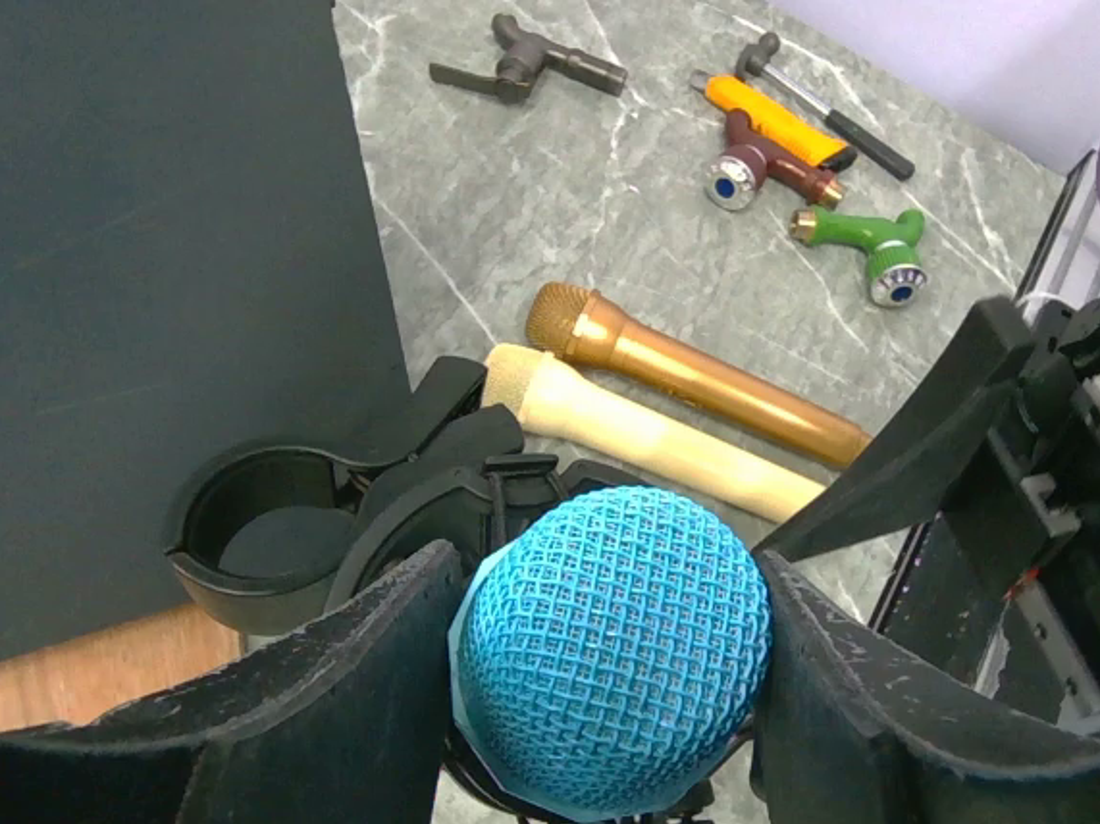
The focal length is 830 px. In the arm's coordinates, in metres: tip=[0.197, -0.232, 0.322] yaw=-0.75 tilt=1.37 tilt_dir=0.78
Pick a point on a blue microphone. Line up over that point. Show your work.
Blue microphone: at (607, 640)
Going straight down, the gripper lands at: (609, 564)
Error right in the picture ≈ -0.004 m
Error up in the picture ≈ -0.023 m
Picture right, in the arm's axes = (cos(yaw), sin(yaw)) = (cos(-0.75), sin(-0.75)) = (0.732, -0.682)
Picture up, in the arm's axes = (-sin(yaw), cos(yaw)) = (0.682, 0.732)
Move = error right × picture right + error up × picture up = -0.004 × (0.732, -0.682) + (-0.023) × (0.682, 0.732) = (-0.019, -0.014) m
Goal = tip + move = (0.197, -0.232) + (-0.019, -0.014) = (0.178, -0.246) m
Distance to move = √((-0.019)² + (-0.014)²) = 0.024 m
Lined up to begin with (within 0.02 m)? 0.024 ≥ 0.02, so no
